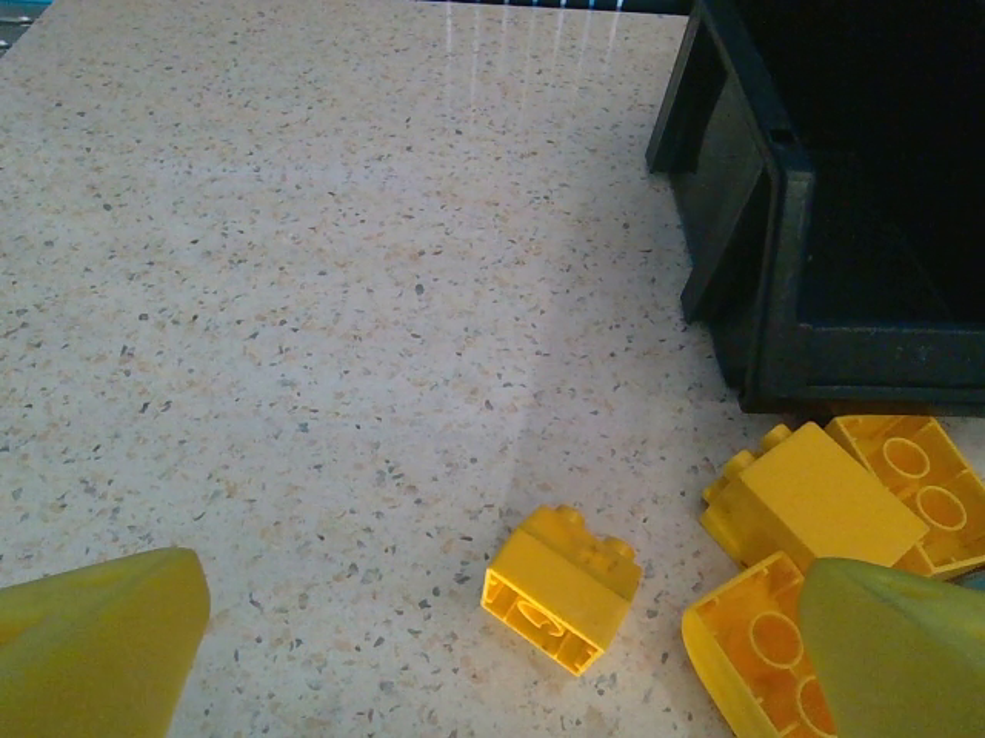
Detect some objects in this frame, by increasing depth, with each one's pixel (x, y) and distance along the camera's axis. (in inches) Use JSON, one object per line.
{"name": "yellow toy brick", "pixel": [565, 589], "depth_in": 5.3}
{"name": "yellow toy brick", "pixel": [742, 640], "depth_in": 5.5}
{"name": "yellow toy brick", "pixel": [804, 497], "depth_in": 6.0}
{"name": "yellow toy brick", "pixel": [913, 457], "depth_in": 6.9}
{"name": "black plastic bin", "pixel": [824, 160], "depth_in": 11.5}

